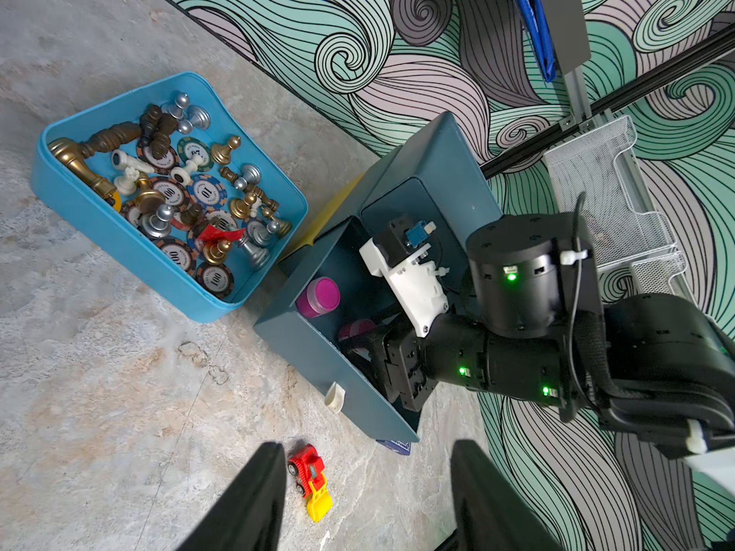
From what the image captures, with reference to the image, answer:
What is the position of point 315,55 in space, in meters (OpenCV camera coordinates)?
(-0.089, -0.353, 0.536)

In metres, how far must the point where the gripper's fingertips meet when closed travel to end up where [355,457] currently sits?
0.361

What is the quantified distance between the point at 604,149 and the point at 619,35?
18.6 cm

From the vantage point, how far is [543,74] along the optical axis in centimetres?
44.1

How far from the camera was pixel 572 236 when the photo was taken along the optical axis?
0.614ft

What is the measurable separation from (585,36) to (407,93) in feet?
1.018

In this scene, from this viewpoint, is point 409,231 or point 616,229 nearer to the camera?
point 409,231

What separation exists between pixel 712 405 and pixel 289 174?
0.486 m

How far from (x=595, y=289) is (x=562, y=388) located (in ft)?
0.215

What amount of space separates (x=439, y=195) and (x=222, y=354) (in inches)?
10.48

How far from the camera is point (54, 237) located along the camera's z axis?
25.2 centimetres

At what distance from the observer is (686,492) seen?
54.5 centimetres

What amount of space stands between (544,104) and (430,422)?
69.1cm

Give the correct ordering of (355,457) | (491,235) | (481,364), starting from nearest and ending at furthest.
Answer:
1. (491,235)
2. (481,364)
3. (355,457)

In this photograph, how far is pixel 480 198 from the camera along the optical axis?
0.400 m

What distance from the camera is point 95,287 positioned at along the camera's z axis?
0.262m

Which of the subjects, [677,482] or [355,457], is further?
[677,482]

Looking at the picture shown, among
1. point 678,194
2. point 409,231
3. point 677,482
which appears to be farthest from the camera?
point 678,194

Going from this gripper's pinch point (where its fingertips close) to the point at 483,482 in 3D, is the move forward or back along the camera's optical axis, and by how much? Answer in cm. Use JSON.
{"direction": "back", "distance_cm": 2.0}

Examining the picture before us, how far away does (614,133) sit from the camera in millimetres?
638

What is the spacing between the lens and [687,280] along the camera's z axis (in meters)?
0.589

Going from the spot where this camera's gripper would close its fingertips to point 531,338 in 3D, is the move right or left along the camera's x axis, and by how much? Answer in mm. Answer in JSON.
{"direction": "right", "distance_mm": 116}

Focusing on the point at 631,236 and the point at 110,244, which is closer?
the point at 110,244

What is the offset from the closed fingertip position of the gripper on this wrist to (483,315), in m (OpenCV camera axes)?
(0.084, -0.025, 0.130)

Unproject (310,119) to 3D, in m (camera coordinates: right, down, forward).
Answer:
(-0.102, -0.262, 0.560)

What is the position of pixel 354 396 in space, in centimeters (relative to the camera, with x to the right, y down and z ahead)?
(-1.2, 10.7, 28.9)

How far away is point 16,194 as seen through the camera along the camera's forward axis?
24.3cm
